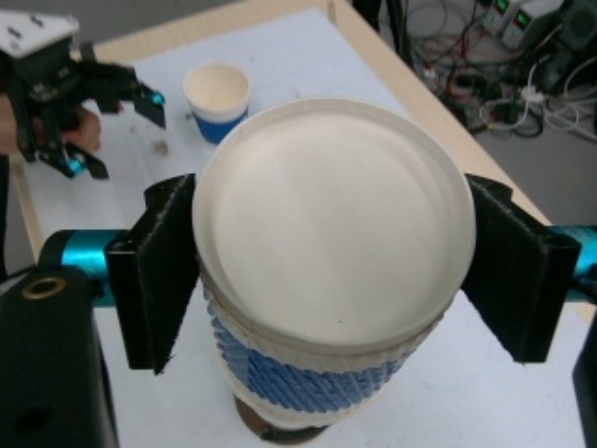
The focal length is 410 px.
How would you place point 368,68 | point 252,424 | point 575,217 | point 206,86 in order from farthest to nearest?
point 575,217, point 368,68, point 206,86, point 252,424

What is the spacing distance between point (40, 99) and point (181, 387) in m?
0.299

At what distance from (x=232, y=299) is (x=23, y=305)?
0.117 ft

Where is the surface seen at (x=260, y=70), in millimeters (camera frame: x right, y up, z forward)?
(-58, 234, 614)

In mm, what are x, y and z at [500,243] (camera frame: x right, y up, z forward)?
(43, -4, 86)

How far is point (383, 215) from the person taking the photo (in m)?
0.093

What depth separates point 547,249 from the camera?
0.072m

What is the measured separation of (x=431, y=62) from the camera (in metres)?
1.619

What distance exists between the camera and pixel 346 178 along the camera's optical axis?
0.097 m

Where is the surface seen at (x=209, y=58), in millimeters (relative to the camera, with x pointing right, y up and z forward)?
(-136, 254, 619)

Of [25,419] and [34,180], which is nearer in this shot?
[25,419]

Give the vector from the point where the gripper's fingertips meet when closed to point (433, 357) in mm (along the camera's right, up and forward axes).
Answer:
(136, -135, 318)

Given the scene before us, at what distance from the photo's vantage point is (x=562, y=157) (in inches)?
55.89

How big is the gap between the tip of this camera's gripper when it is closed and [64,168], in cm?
31.6

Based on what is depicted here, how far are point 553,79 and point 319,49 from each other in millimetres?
1249

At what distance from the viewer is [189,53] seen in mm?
622

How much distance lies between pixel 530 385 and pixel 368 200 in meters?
0.433

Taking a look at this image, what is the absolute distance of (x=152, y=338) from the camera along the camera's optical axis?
79 mm

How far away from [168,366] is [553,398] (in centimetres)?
39.5

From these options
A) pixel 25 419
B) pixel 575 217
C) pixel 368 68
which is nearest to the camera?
pixel 25 419

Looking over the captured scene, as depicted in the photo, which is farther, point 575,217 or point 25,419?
point 575,217

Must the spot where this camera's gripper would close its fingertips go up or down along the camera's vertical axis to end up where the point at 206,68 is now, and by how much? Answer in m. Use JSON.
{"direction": "up", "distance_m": 0.193}

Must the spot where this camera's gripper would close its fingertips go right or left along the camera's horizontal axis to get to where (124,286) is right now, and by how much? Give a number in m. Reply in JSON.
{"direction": "left", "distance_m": 0.039}

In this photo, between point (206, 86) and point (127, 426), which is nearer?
point (127, 426)

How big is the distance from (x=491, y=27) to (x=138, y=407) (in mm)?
1886

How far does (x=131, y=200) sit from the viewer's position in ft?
1.626

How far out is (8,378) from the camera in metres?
0.049
